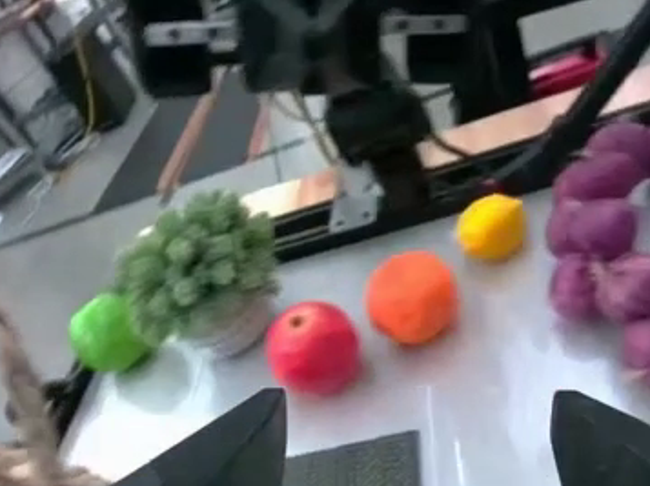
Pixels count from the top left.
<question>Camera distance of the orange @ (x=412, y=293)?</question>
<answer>It's roughly 46.3cm from the lens.</answer>
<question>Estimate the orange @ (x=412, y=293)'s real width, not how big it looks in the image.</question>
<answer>Around 7.3cm across.</answer>
